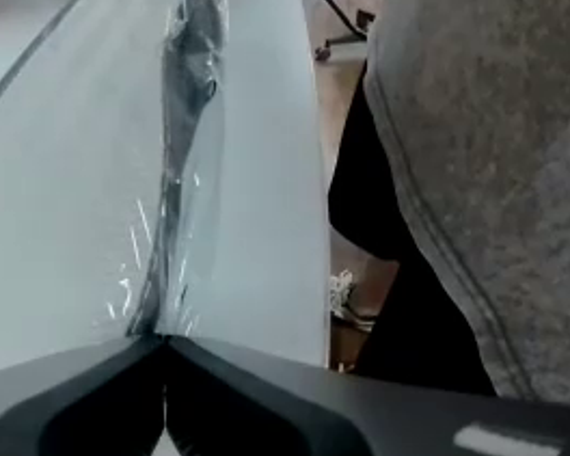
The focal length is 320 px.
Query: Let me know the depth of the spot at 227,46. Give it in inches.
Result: It's 8.2 in away.
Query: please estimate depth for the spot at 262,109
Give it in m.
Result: About 0.176 m.
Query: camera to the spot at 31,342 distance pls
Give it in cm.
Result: The depth is 11.1 cm.
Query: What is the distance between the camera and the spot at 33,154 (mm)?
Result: Maybe 150 mm.
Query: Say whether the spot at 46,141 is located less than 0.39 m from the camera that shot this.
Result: Yes
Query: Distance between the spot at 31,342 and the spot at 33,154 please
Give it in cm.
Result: approx 11.3 cm
